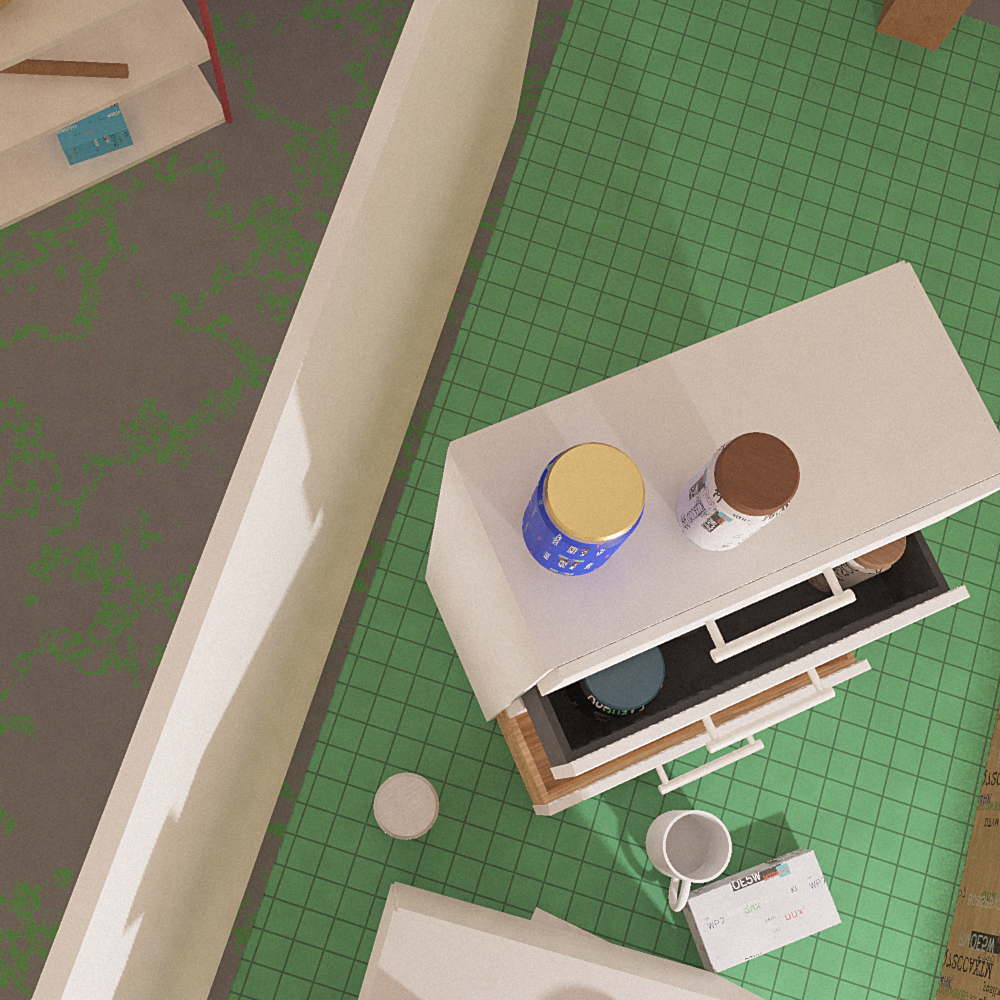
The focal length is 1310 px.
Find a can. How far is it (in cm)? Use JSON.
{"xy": [406, 806], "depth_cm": 147.6}
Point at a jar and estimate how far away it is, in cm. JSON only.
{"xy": [583, 508], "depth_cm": 91.0}
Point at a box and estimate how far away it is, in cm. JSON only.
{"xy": [759, 910], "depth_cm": 153.9}
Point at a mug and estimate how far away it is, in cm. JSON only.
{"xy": [688, 849], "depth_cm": 159.6}
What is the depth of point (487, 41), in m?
1.654
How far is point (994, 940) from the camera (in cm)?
176.7
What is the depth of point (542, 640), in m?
1.018
